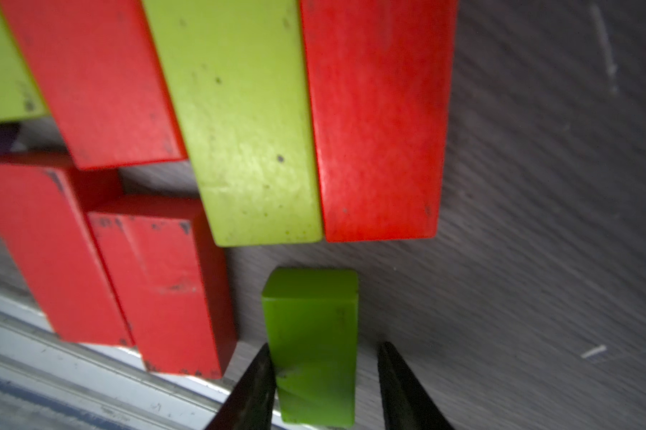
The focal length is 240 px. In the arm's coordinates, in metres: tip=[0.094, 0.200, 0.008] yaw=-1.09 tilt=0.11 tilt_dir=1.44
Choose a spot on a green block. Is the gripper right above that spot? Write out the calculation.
Green block: pixel (311, 327)
Spot straight below the gripper: (334, 354)
Gap right in the picture ≈ -0.006 m
Gap up in the picture ≈ 0.025 m
Picture right, in the arm's axes = (cos(yaw), sin(yaw)) = (cos(-1.09), sin(-1.09)) = (0.462, -0.887)
Picture up, in the arm's axes = (-sin(yaw), cos(yaw)) = (0.887, 0.462)
Move = gap right × picture right + gap up × picture up = -0.006 × (0.462, -0.887) + 0.025 × (0.887, 0.462) = (0.019, 0.017) m
Target = tip + move = (0.094, 0.200) + (0.019, 0.017) = (0.113, 0.217) m
Distance to move = √(0.019² + 0.017²) = 0.025 m
Lined up (within 0.02 m)? 0.025 ≥ 0.02, so no
